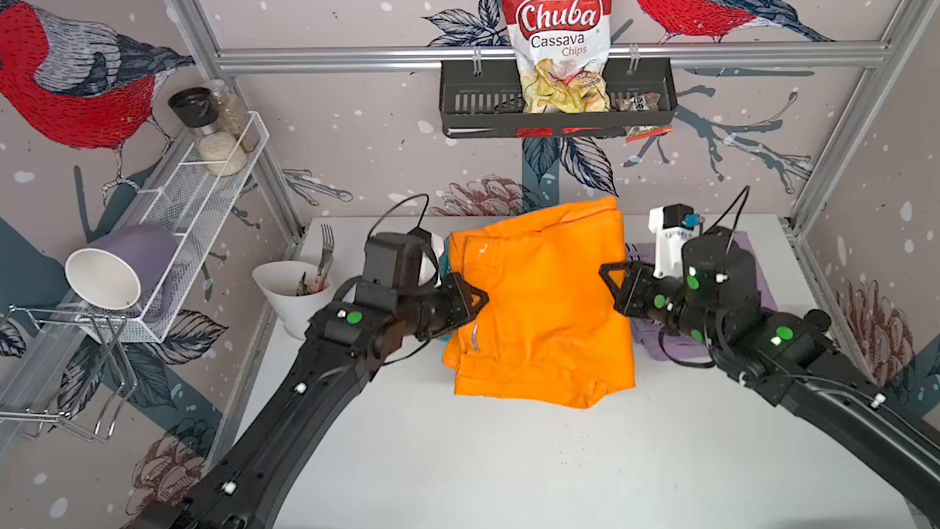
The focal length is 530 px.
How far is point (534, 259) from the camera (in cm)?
78.2
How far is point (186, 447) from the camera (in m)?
0.894
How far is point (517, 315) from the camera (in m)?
0.775
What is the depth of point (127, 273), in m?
0.620
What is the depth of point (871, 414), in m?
0.463
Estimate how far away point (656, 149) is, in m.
1.162
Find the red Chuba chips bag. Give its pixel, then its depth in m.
(564, 57), 0.854 m
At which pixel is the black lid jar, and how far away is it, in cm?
(200, 116), 79.5 cm
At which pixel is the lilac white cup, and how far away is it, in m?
(118, 272), 0.619 m
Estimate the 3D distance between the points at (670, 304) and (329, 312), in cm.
37.7
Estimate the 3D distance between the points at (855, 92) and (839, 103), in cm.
5.0
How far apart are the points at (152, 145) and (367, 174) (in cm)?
41.4
